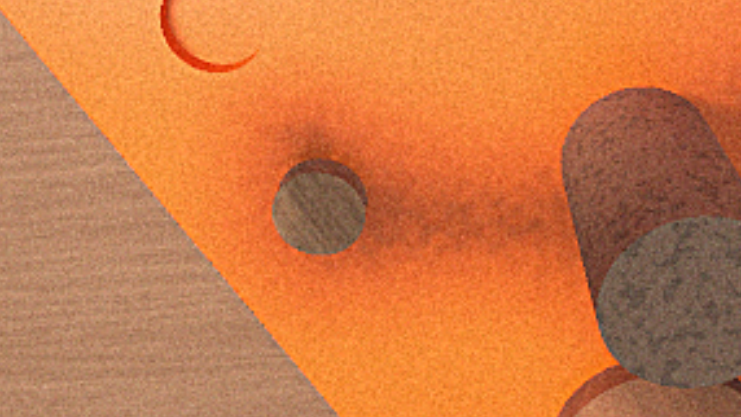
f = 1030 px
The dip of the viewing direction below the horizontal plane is 63 deg.
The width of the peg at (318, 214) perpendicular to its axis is 17 millimetres.
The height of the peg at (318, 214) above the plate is 6 millimetres.
